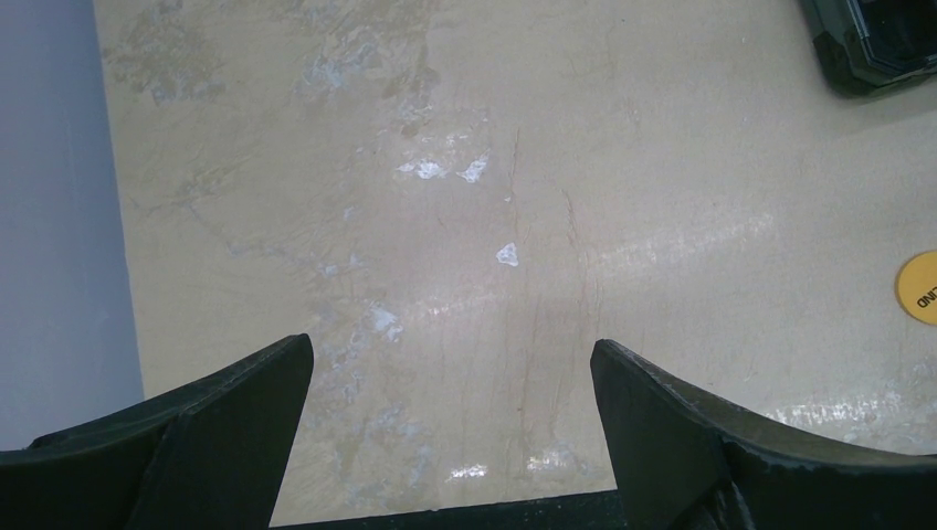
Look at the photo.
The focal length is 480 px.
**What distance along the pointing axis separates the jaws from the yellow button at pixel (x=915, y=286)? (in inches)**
4.5 inches.

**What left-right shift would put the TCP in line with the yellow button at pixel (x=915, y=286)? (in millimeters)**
Right 293 millimeters.

